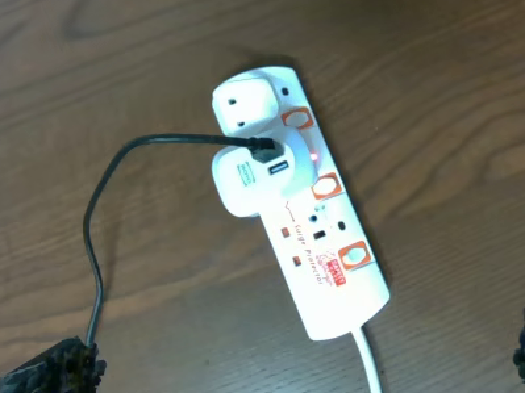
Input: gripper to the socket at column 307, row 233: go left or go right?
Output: right
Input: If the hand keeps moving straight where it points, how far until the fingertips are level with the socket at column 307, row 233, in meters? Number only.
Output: 0.201
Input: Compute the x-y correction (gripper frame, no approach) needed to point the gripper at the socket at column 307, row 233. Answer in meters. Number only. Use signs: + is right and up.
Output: (0.011, -0.076)
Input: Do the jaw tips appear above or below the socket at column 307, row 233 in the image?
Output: below
